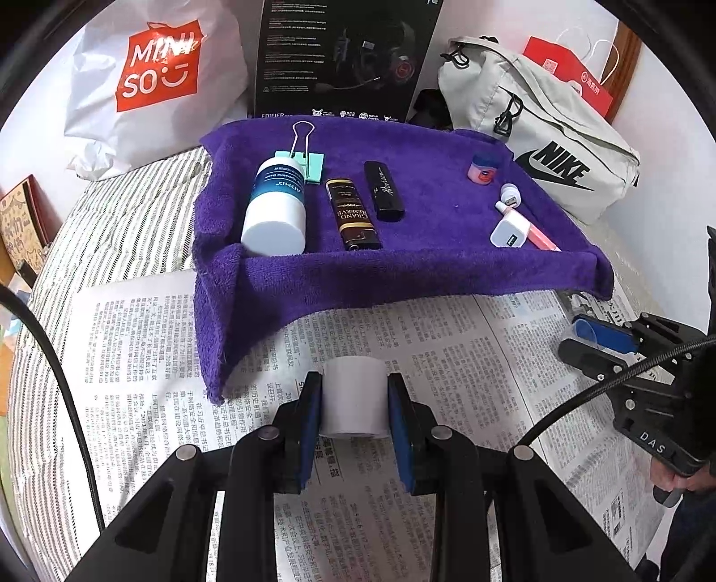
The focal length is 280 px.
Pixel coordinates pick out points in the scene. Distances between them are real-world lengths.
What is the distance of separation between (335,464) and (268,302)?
79mm

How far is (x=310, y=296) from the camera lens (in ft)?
0.435

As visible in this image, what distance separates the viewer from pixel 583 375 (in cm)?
15.4

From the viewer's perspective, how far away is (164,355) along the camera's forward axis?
4.59 inches

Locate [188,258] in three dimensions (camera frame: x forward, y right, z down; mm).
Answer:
(157, -110, -35)

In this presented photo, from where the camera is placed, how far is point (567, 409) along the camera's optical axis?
133mm

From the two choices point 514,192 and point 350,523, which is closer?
point 350,523

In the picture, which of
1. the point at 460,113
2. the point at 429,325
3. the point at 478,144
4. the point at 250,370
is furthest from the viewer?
the point at 460,113

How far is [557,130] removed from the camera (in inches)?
9.37

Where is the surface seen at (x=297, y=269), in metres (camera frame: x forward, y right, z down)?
(0.117, -0.024, -0.018)

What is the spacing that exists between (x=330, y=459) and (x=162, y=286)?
0.449ft

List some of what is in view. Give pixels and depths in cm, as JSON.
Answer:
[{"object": "purple towel", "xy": [430, 269], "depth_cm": 13.9}]

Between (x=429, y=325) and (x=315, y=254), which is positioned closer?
(x=315, y=254)

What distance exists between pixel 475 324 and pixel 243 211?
16.2 cm

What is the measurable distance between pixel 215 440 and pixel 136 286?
109 mm

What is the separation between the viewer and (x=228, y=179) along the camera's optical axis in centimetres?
15.4

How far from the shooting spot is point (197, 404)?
10.9 cm

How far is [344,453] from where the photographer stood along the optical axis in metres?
0.111
